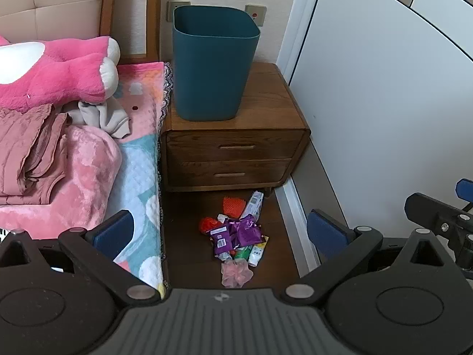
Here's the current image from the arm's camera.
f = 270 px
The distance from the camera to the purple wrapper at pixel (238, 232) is 112 centimeters.
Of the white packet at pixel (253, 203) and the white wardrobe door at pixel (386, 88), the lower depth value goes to the white wardrobe door.
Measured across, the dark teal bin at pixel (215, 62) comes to 23 centimeters.
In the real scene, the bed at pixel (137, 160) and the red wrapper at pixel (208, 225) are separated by 56 centimeters, point to point.
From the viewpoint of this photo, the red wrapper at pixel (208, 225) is 114 centimeters away.
